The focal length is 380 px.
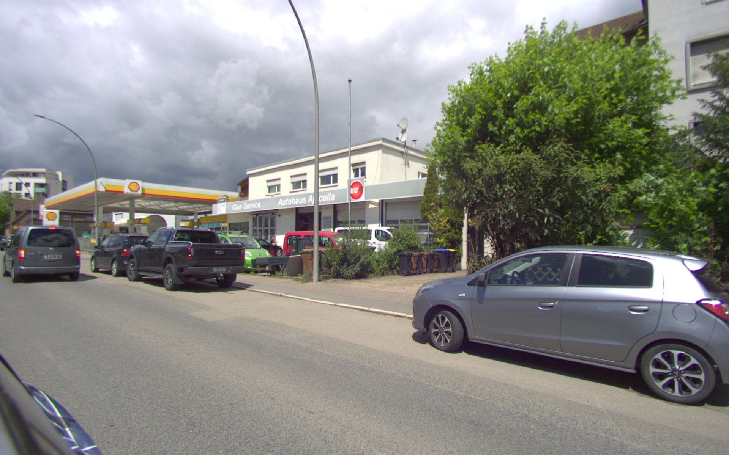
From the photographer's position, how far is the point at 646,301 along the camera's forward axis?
379 centimetres

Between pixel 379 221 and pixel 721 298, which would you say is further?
pixel 379 221

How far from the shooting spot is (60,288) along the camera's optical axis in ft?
36.9

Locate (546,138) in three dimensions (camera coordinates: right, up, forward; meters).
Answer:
(4.33, 1.96, 8.75)

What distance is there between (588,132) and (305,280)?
909 centimetres

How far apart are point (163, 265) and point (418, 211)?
14.1 meters

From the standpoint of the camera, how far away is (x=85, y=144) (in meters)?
29.5

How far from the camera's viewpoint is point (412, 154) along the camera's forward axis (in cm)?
2583

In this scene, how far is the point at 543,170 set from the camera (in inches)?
312

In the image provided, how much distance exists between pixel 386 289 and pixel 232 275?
14.8ft

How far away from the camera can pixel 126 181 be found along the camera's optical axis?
32.1m

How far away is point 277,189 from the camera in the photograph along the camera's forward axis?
35.6m

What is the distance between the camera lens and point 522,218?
8172 millimetres

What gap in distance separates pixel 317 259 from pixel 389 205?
1159cm

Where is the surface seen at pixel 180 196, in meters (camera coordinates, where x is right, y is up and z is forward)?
(-16.82, 2.75, 35.66)

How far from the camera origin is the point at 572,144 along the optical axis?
863cm

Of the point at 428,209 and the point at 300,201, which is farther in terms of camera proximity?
the point at 300,201

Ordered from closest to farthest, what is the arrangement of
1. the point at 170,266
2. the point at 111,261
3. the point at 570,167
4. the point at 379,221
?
1. the point at 570,167
2. the point at 170,266
3. the point at 111,261
4. the point at 379,221

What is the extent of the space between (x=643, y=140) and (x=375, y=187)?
608 inches

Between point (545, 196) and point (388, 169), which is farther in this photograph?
point (388, 169)

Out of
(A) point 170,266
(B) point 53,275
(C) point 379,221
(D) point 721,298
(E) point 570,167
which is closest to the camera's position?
(D) point 721,298

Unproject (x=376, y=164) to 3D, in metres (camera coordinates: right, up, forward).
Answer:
(1.09, 3.76, 23.65)

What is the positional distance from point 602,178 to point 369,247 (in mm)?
8325
